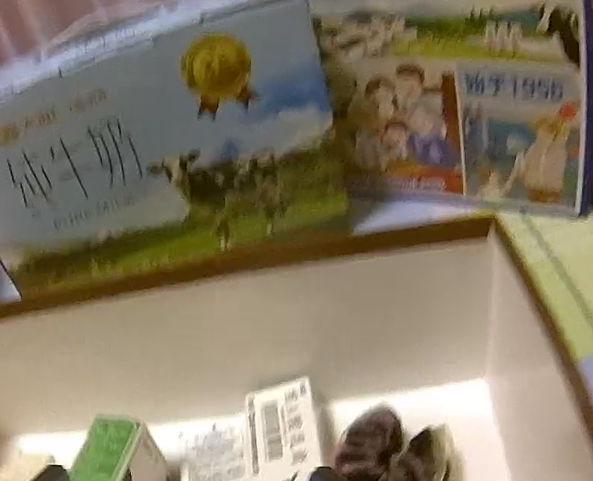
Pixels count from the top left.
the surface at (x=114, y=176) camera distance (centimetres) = 38
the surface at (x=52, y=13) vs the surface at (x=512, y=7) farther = surface at (x=52, y=13)
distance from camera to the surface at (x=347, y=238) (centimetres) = 27
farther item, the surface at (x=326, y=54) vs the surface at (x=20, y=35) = surface at (x=20, y=35)
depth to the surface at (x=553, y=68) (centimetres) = 37
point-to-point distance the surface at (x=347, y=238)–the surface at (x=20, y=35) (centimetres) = 121
